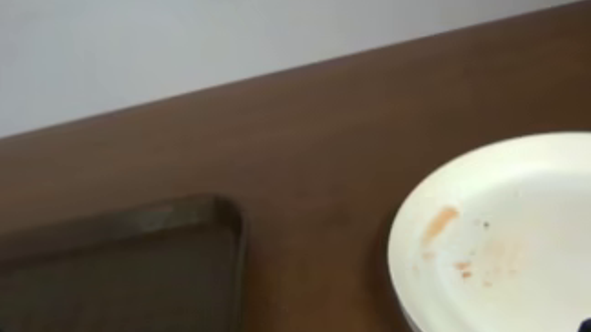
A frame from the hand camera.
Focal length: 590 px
the spot at <413, 239> distance from viewpoint: 331 millimeters.
distance from camera to the spot at <4, 316>: 394 millimeters.
nearest pick (the spot at <232, 19>, the spot at <276, 265>): The spot at <276, 265>.
the spot at <22, 166> range from camera: 584 millimeters.
point-to-point distance the spot at <334, 75>–the spot at <31, 139>: 335 millimeters.
